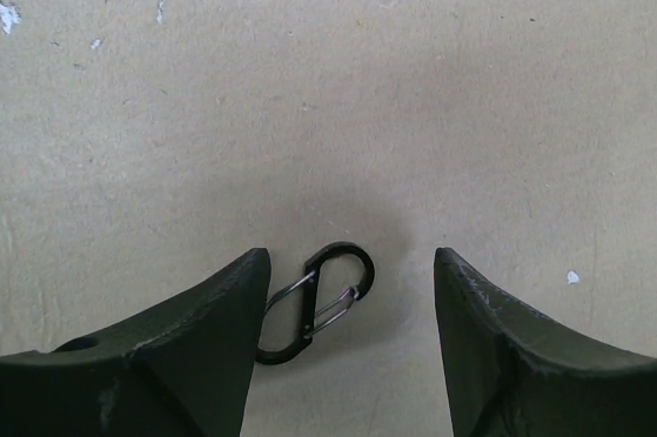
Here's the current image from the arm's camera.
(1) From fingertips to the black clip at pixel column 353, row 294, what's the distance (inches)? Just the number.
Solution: 0.7
